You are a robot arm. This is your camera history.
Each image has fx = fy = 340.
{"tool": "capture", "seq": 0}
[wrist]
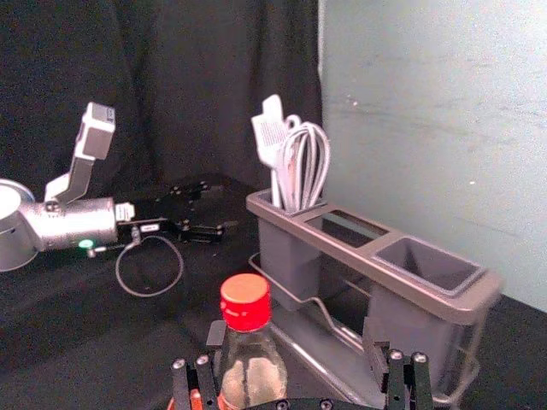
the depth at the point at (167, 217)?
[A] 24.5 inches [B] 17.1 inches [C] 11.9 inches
B
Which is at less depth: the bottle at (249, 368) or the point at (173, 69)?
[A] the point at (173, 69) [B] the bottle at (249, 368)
B
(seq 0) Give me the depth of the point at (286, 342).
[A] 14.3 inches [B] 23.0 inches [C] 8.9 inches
A
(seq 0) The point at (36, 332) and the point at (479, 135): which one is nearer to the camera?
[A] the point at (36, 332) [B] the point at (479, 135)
A
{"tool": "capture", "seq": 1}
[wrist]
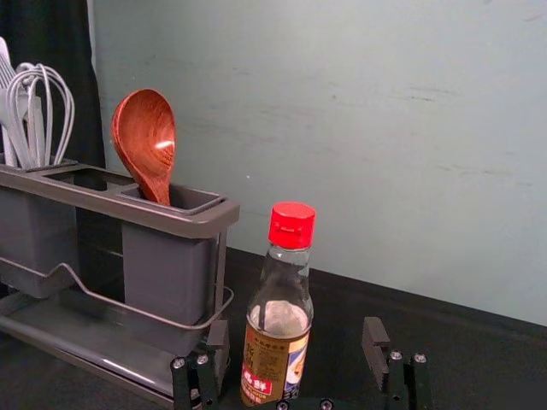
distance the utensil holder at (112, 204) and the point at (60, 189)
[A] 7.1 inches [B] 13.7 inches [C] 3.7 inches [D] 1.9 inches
D
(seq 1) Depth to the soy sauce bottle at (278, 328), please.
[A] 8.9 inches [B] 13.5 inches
A
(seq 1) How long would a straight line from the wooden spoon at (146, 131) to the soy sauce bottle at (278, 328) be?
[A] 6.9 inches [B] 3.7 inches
A
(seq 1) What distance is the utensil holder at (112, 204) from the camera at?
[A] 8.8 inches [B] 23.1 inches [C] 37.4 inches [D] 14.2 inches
A
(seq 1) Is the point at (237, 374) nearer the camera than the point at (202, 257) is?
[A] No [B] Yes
A
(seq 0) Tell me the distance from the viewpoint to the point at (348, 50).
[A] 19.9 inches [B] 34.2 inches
B
